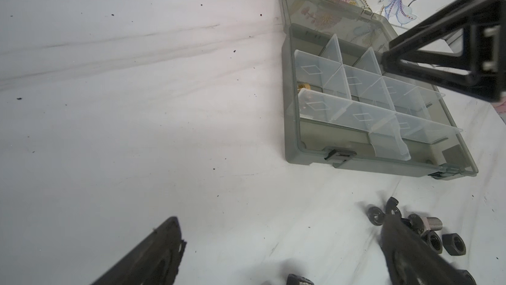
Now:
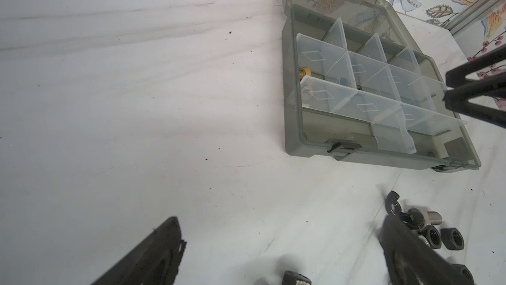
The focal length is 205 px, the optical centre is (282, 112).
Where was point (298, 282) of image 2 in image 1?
[301, 284]
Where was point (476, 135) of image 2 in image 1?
[475, 142]
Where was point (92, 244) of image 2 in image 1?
[112, 248]
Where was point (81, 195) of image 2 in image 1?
[102, 203]
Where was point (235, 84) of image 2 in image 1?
[240, 98]
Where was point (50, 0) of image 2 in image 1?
[75, 29]
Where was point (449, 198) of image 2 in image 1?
[450, 204]
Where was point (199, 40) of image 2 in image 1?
[206, 59]
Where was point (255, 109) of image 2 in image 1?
[258, 121]
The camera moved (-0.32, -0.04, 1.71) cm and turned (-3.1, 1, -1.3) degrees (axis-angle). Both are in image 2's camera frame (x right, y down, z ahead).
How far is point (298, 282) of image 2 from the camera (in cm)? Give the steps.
Match in image 1: (301, 284)
Lens distortion: small, but non-square pixels can throw off triangulation
Depth by eye: about 16.3 cm
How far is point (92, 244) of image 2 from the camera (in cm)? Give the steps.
Match in image 1: (112, 248)
Lens distortion: small, but non-square pixels can throw off triangulation
Depth by eye: about 14.4 cm
